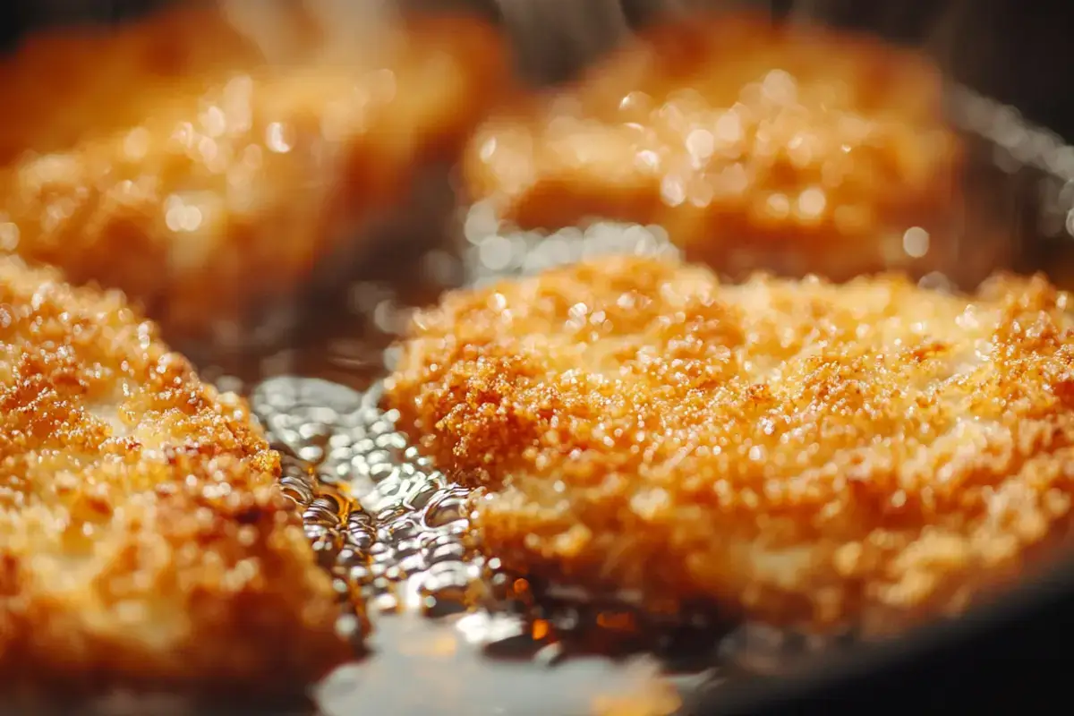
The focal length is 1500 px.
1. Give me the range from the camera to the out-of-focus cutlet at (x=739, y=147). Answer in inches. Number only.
12.0
